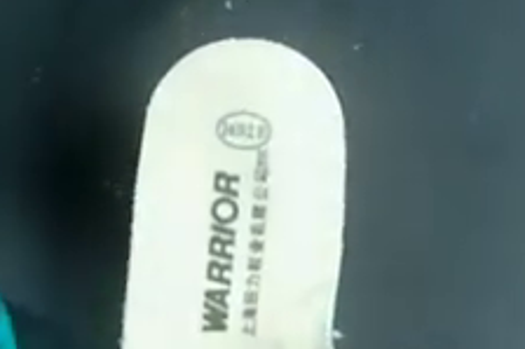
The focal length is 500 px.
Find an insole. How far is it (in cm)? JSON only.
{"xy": [237, 221], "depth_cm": 15.5}
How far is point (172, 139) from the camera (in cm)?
15.3
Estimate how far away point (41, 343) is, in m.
0.373
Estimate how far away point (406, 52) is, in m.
0.256
